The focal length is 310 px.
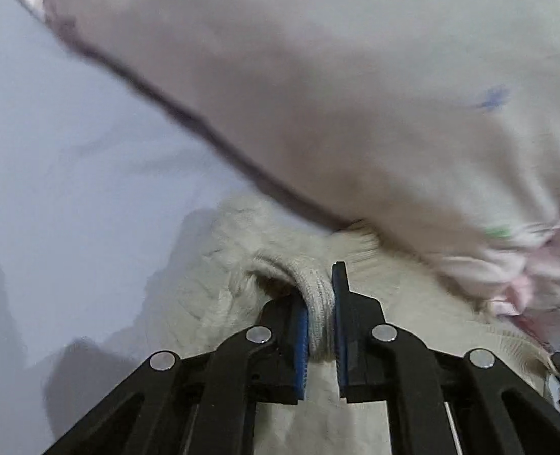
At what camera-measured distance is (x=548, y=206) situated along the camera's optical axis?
0.22 meters

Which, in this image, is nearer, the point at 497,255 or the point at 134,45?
the point at 134,45

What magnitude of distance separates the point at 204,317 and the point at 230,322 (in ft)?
0.04

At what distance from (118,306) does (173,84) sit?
13.0cm

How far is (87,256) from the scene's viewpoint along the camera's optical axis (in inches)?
4.78

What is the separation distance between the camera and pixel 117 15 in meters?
0.15

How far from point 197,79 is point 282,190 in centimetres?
9.1

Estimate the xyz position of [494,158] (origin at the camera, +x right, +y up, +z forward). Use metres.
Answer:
(0.154, 0.047, 0.184)

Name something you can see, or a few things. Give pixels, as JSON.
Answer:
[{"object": "pale lilac bed sheet", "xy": [44, 179]}]

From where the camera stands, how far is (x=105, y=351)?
109 mm

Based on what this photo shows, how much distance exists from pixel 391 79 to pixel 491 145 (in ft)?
0.31

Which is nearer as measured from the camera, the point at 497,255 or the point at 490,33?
the point at 490,33

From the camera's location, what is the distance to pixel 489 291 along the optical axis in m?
0.27

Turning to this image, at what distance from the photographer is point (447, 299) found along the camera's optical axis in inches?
10.28

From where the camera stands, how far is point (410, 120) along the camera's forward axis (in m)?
0.16

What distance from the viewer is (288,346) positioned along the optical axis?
0.273ft

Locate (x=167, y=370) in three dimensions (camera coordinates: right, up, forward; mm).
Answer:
(-29, -36, 70)

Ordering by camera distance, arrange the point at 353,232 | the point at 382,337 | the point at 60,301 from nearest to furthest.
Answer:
1. the point at 382,337
2. the point at 60,301
3. the point at 353,232
